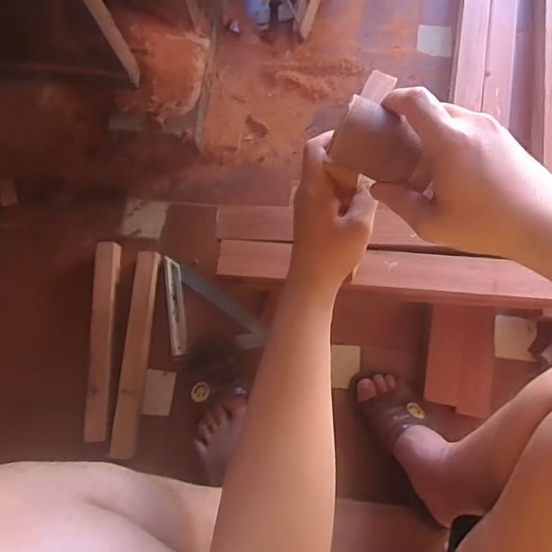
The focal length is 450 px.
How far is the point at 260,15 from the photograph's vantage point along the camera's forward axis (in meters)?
0.935

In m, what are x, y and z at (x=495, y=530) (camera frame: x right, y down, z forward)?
(0.174, 0.201, 0.360)

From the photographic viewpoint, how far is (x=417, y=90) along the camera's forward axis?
0.936ft

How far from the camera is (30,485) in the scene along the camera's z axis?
0.342m

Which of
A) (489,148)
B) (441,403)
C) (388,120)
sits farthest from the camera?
(441,403)

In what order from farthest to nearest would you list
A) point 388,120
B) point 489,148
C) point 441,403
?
point 441,403
point 388,120
point 489,148

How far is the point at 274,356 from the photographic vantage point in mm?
378

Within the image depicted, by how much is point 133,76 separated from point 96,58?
0.078 m

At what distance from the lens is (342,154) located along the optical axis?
0.320m

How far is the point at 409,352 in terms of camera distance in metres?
0.764

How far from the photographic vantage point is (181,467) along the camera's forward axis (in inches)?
30.74

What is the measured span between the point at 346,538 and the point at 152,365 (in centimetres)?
40.3

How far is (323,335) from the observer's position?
1.261 feet

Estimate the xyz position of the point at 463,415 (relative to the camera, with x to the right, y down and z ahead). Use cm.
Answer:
(29.2, 21.5, 70.1)

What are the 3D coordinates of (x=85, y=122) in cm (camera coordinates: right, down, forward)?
(-37.0, -30.1, 90.1)

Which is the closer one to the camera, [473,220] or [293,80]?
[473,220]

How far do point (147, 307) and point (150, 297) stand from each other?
0.060 feet

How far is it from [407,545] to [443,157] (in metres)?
0.622

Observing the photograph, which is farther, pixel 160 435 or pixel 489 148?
pixel 160 435

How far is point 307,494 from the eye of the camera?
0.356m

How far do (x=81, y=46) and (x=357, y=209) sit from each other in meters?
0.577

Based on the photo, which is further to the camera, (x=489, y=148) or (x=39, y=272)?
(x=39, y=272)

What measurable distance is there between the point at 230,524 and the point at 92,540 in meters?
0.093
